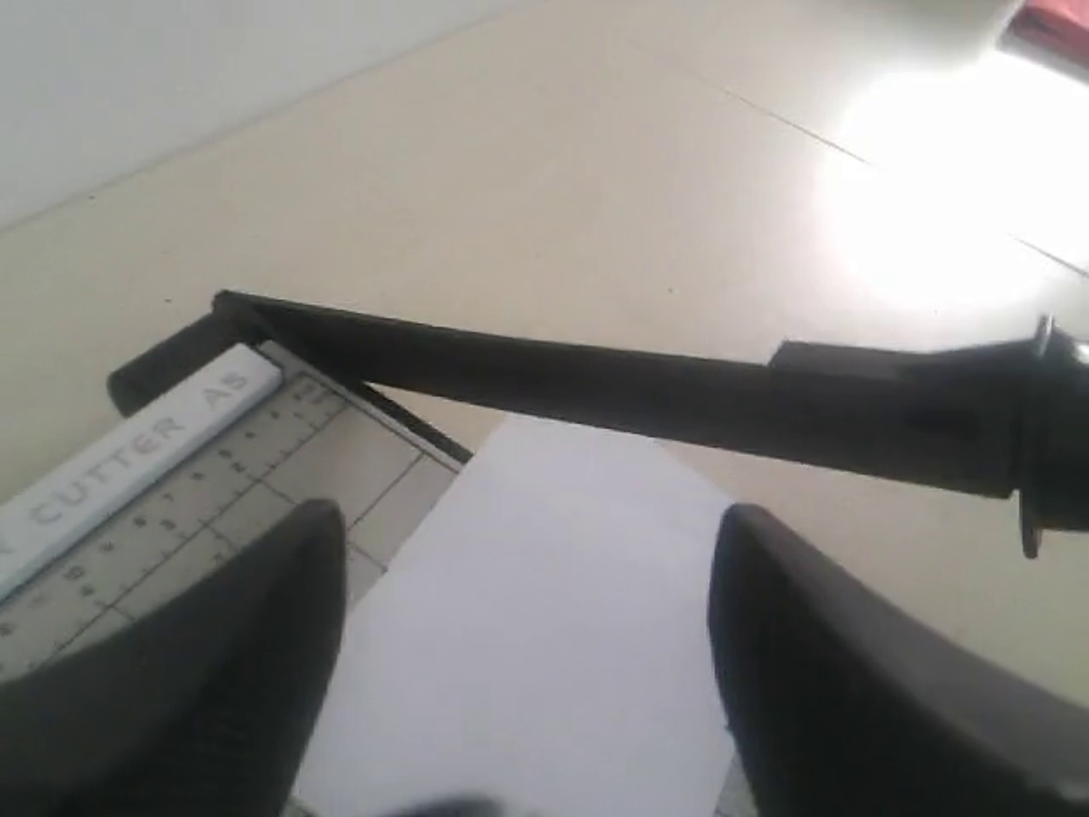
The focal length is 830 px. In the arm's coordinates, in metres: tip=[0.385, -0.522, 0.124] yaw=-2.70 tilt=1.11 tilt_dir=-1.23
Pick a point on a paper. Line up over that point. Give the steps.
Paper: at (545, 630)
Where the gripper would land: (458, 808)
Offset right in the image ≈ 0.020 m
Offset up in the image ≈ 0.046 m
Image right, in the arm's axes = (cos(yaw), sin(yaw)) = (cos(-2.70), sin(-2.70)) = (-0.904, -0.427)
Image up, in the arm's axes = (-sin(yaw), cos(yaw)) = (0.427, -0.904)
Move = offset right · image right + offset up · image up = 0.020 · (-0.904, -0.427) + 0.046 · (0.427, -0.904) = (0.002, -0.050) m
Goal = tip + move = (0.385, -0.522) + (0.002, -0.050) = (0.387, -0.572) m
Distance to move = √(0.002² + (-0.050)²) = 0.050 m
Lined up already (within 0.02 m)? 0.050 ≥ 0.02, so no
